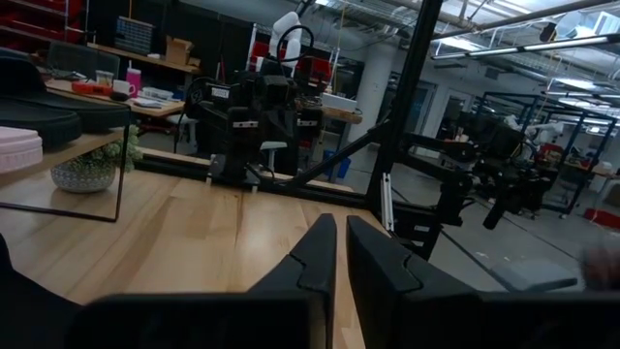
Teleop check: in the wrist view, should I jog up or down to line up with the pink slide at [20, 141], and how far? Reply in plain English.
Around 0.4 cm up, I think.

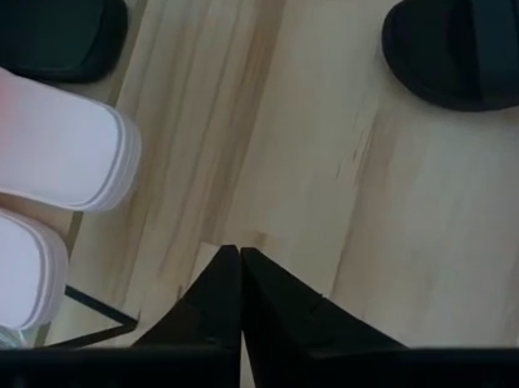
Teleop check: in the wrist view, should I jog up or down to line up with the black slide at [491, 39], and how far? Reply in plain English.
Around 6.4 cm up, I think.

